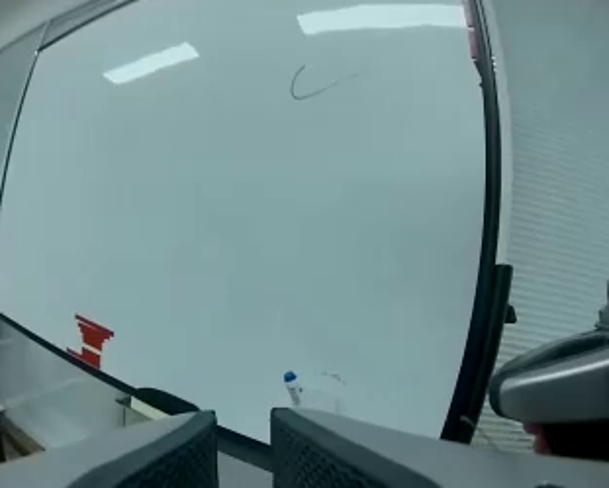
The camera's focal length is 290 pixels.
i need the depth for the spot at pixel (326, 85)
0.426 meters
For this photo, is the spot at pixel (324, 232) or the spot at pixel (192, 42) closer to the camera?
the spot at pixel (324, 232)
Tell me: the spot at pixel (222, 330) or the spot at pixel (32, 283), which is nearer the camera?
the spot at pixel (222, 330)
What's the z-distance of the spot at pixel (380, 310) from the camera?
0.378 meters
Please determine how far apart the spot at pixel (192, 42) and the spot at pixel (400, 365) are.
0.651 meters
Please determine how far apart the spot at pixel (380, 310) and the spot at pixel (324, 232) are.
0.126 meters
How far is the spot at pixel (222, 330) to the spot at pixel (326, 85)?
0.399 meters
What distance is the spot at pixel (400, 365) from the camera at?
0.365 meters
